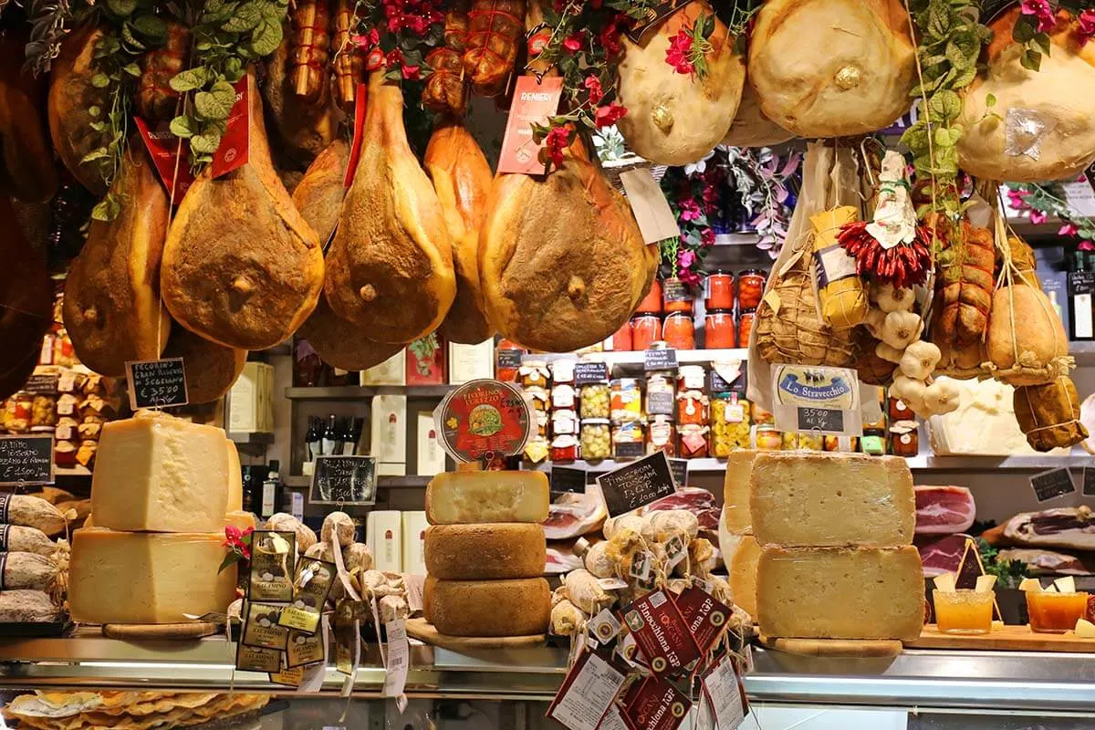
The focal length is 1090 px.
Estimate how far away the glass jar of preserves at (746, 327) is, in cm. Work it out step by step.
Endpoints: (747, 312), (743, 347)
Real span ≈ 16.1 cm
Span in the image = √((747 - 743)² + (347 - 312)²) = 35 px
Depth = focal length × real span / span in the image = 1090 × 16.1 / 35 = 501.4 cm
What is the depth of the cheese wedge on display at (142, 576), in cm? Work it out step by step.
Endpoints: (68, 575), (237, 581)
Real span ≈ 35.3 cm
Span in the image = √((237 - 68)² + (581 - 575)²) = 169 px
Depth = focal length × real span / span in the image = 1090 × 35.3 / 169 = 227.7 cm
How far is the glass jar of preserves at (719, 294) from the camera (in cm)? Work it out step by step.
Endpoints: (719, 271), (719, 311)
Real span ≈ 17.9 cm
Span in the image = 311 - 271 = 40 px
Depth = focal length × real span / span in the image = 1090 × 17.9 / 40 = 487.8 cm
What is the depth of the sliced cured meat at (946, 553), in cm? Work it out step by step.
Endpoints: (916, 546), (969, 546)
Real span ≈ 22.4 cm
Span in the image = 969 - 916 = 53 px
Depth = focal length × real span / span in the image = 1090 × 22.4 / 53 = 460.7 cm
